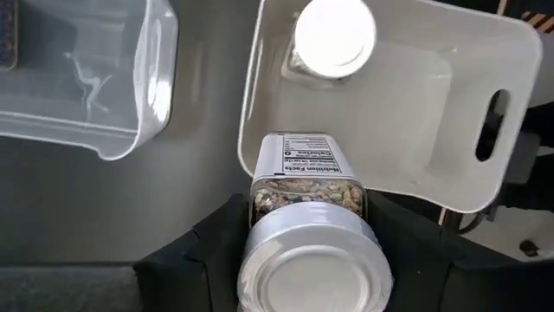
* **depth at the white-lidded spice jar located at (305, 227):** 0.075 metres.
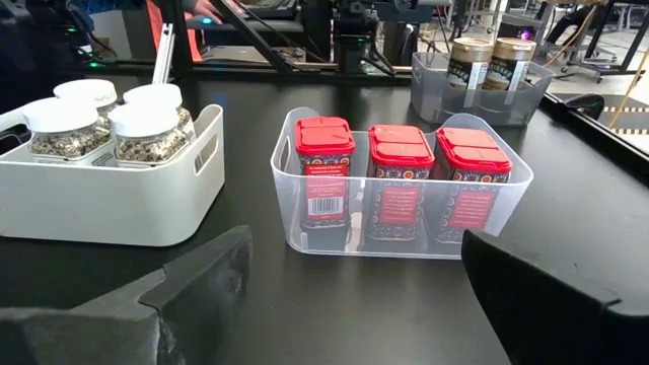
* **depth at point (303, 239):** 0.258 metres.
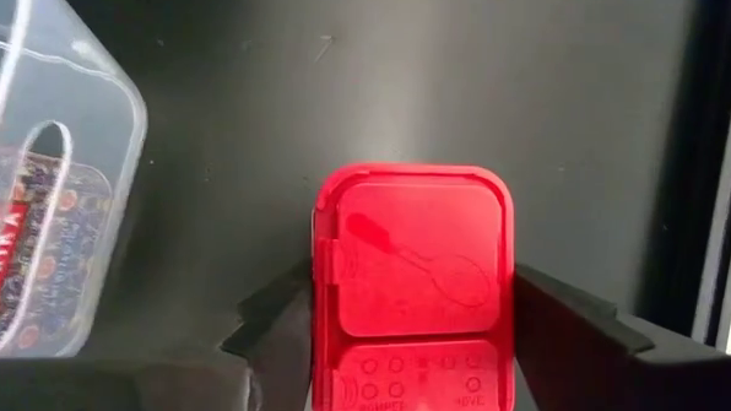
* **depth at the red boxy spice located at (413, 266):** 0.090 metres.
